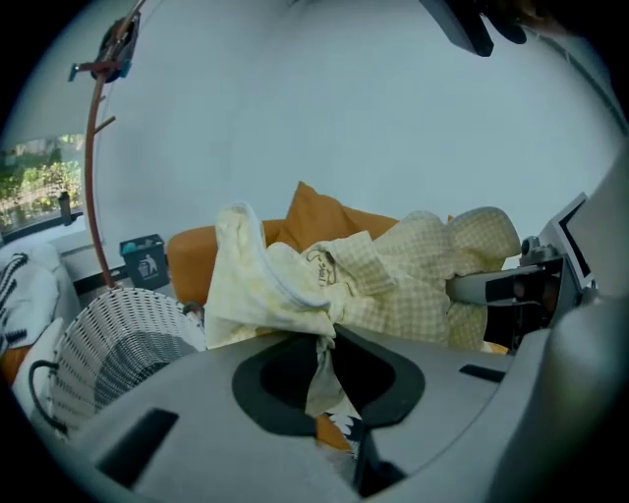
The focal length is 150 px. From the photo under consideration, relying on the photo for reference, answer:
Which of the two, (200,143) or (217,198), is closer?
(200,143)

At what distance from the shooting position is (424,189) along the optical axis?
0.54 meters

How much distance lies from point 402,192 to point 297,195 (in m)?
0.46

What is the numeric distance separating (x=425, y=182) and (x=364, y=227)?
391 mm

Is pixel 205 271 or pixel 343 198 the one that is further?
pixel 343 198

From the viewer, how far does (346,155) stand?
0.65 m

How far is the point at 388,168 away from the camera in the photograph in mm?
586

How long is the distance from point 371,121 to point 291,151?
455mm

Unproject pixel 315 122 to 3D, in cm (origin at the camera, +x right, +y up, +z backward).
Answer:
(-0.8, 69.8, -66.1)

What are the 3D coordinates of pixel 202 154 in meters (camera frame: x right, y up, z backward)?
(-0.761, 0.641, -0.744)

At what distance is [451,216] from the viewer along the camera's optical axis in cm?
47.9

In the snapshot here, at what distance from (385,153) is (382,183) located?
5.54 inches

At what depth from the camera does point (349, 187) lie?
2.233 feet

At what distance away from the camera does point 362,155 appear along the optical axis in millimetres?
620

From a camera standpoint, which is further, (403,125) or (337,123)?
(337,123)

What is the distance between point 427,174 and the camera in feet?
1.71

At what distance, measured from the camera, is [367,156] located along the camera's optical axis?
0.61 meters
